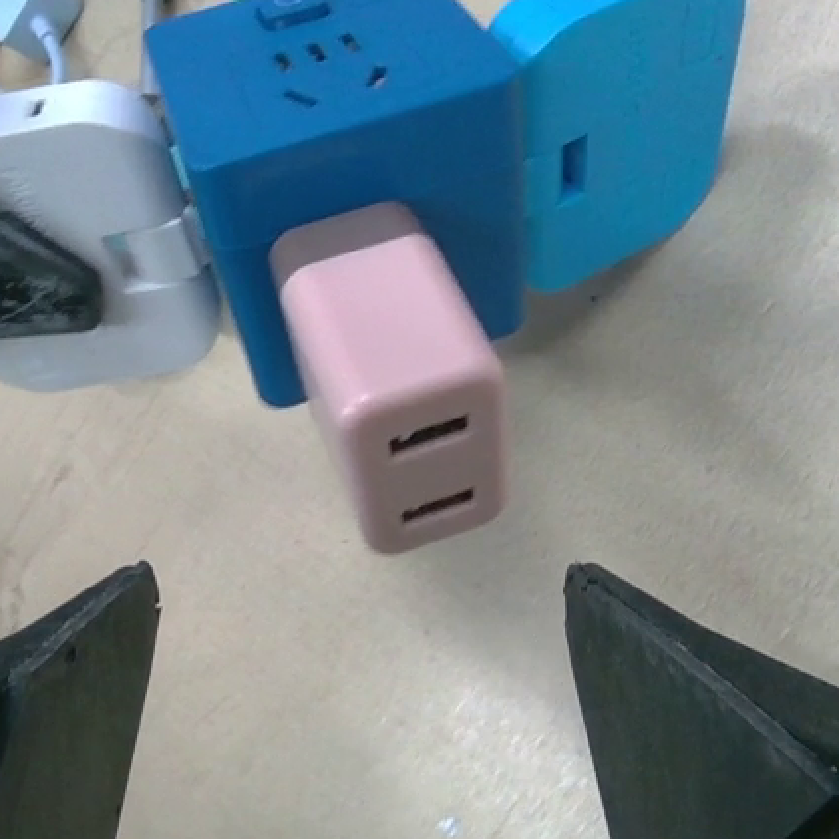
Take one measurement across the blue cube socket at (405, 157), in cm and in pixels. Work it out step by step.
Real size ≈ 5.6 cm
Endpoints: (201, 221), (522, 121)
Size in the image = √((522 − 201)² + (221 − 121)²) = 336 px
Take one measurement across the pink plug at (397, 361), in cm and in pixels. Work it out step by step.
Real size ≈ 5.5 cm
Endpoints: (348, 214), (455, 533)
Size in the image = √((455 − 348)² + (533 − 214)²) = 336 px
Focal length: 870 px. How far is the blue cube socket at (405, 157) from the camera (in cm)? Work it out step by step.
Distance = focal length × real size / size in the image = 870 × 5.6 / 336 = 14.5 cm
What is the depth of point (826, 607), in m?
0.171
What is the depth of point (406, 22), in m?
0.153
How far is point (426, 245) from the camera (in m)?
0.136
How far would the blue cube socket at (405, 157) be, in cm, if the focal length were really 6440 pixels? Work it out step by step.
Distance = focal length × real size / size in the image = 6440 × 5.6 / 336 = 107.3 cm
